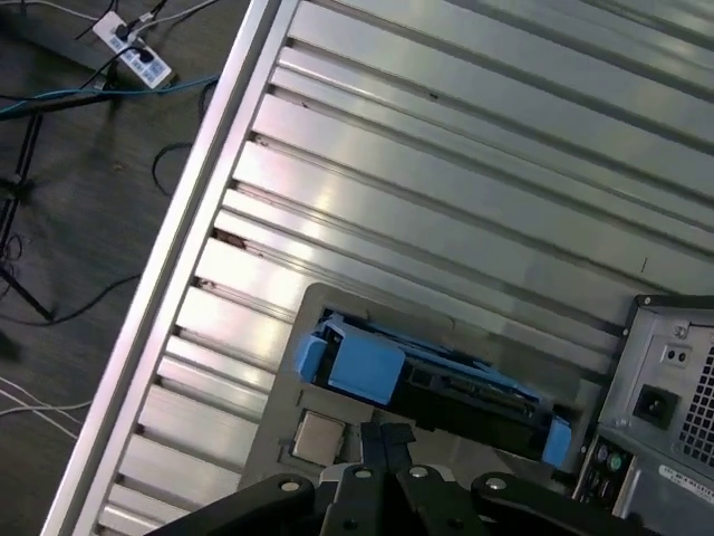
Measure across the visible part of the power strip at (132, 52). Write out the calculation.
Real size ≈ 7.4 cm
Edges: (123, 62), (143, 42)
Size in the image = sqrt((143 - 123)^2 + (62 - 42)^2) = 28 px
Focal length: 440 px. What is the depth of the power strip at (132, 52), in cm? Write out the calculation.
Depth = focal length * real size / size in the image = 440 * 7.4 / 28 = 116.3 cm
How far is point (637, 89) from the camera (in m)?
0.346
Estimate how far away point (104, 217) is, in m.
1.179
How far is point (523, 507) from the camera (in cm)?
10.0
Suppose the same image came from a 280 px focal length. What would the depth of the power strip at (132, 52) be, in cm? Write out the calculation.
Depth = focal length * real size / size in the image = 280 * 7.4 / 28 = 74.0 cm
